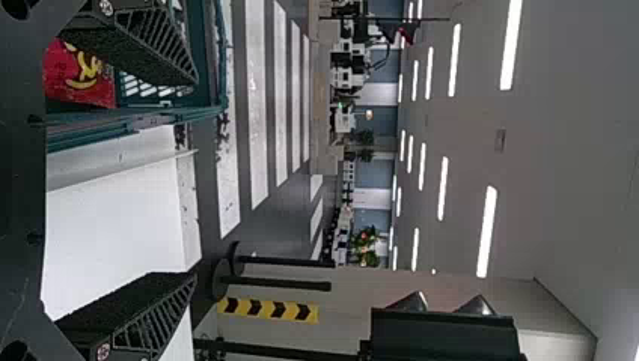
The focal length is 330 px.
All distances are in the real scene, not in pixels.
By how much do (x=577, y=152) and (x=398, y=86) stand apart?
10.08 metres

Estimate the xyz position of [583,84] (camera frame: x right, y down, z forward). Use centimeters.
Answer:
(197.1, -70.4, 241.4)

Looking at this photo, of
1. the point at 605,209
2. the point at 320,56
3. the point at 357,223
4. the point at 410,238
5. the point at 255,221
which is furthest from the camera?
the point at 357,223

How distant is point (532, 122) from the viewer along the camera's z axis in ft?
10.17

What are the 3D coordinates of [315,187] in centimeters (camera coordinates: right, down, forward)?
(-9.0, 19.0, 752.2)

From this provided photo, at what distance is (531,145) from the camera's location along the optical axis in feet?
10.24

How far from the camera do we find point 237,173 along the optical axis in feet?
9.38

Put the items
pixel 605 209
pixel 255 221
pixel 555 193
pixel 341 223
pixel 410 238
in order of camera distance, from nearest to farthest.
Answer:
1. pixel 605 209
2. pixel 555 193
3. pixel 255 221
4. pixel 410 238
5. pixel 341 223

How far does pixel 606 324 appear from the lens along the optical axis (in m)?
2.11

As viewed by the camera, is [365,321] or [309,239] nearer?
[365,321]

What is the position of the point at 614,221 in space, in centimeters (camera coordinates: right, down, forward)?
(188.5, 27.5, 207.3)

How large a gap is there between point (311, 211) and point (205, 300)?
4.69m

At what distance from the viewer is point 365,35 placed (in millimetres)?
9153

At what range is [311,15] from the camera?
5790mm

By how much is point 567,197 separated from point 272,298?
2471mm

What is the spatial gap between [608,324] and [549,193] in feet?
3.56

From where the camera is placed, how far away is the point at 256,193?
340.5cm

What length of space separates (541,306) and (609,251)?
67.7cm

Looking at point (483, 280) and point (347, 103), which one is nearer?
point (483, 280)

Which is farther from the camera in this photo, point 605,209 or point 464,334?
point 605,209

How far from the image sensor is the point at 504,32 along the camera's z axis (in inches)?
150.82

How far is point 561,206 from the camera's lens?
8.579 feet

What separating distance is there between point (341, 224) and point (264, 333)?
831.2cm
